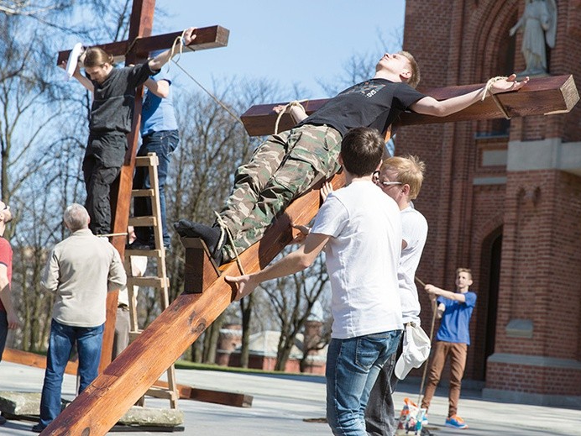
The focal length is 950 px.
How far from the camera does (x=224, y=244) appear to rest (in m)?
4.73

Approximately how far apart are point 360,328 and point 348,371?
220 mm

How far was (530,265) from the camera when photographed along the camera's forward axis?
65.1 ft

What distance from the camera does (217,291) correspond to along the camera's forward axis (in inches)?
186

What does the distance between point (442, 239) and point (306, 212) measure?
58.9 feet

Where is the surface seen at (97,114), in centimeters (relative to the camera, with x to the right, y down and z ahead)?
(-154, -82, 762)

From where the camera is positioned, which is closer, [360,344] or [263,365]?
[360,344]

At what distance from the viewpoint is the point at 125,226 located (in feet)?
25.8

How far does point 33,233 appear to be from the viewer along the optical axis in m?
41.9

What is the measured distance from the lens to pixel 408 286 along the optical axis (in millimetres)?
5656

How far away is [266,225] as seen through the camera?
4930mm

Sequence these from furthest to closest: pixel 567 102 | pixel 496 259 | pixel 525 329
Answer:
1. pixel 496 259
2. pixel 525 329
3. pixel 567 102

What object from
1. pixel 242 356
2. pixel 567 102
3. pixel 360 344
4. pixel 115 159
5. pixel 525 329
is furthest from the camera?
pixel 242 356

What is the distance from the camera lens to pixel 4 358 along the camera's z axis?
1602 cm

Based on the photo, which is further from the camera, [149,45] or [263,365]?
[263,365]

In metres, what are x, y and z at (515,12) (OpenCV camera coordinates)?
(5.36, -4.91, 22.78)

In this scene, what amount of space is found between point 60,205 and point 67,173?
4.00 meters

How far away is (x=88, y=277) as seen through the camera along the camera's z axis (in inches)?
286

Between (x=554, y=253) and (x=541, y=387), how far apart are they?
2758 mm

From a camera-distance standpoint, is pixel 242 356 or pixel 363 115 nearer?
pixel 363 115

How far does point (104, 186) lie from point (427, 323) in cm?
1487

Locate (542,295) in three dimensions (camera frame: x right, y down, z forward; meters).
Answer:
(5.18, 1.59, 19.57)

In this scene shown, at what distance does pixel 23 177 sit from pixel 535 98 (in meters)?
31.6
